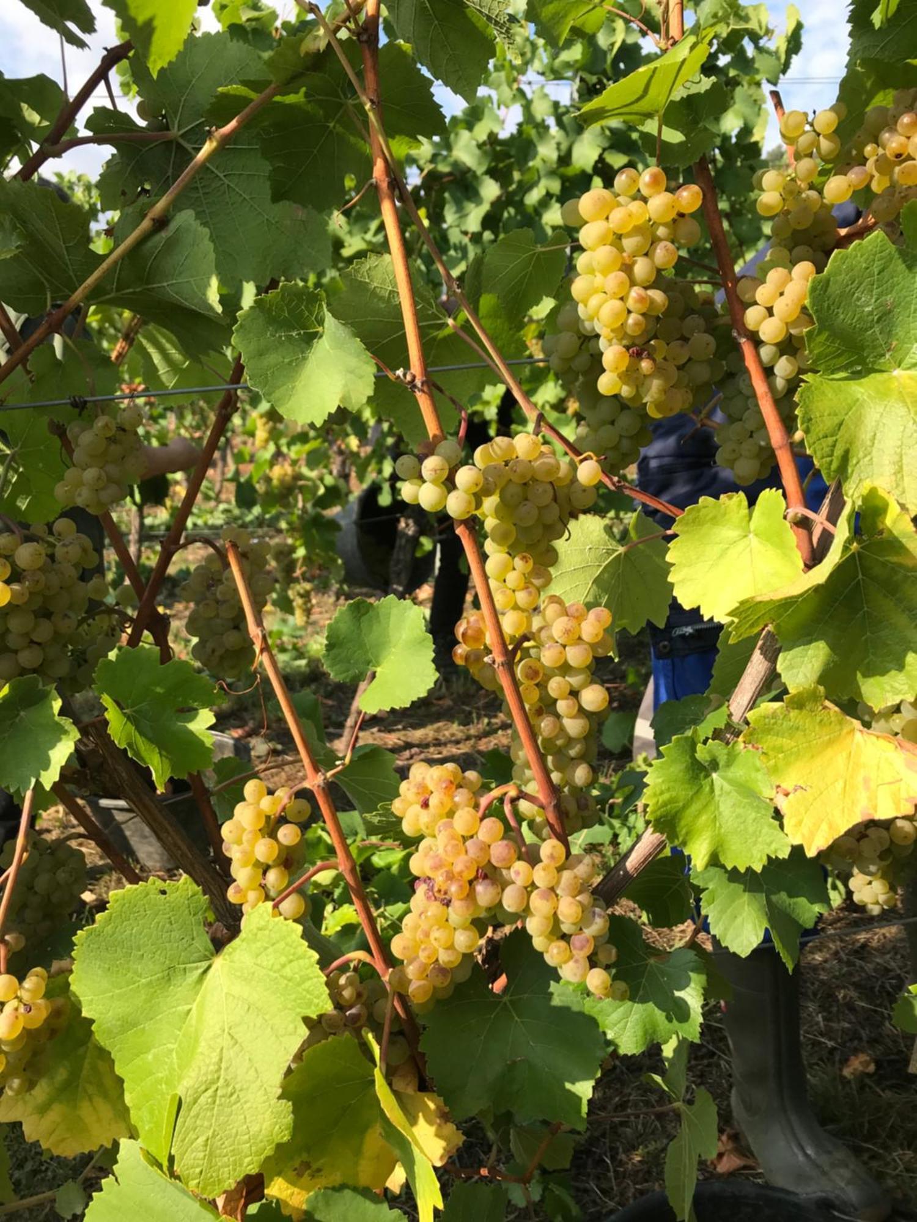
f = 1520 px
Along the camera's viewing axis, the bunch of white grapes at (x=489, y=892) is 648 millimeters out.
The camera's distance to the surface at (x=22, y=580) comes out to 736 millimeters.
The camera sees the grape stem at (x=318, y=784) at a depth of 671 millimeters.
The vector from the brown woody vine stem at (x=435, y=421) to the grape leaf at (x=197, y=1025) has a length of 285 millimeters.
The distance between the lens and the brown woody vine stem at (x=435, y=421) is 646 millimeters.
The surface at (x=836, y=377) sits 632 millimeters from the camera.
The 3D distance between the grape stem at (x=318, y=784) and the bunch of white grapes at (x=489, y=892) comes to 90 millimeters.
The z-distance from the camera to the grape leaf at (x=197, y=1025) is 669 millimeters.
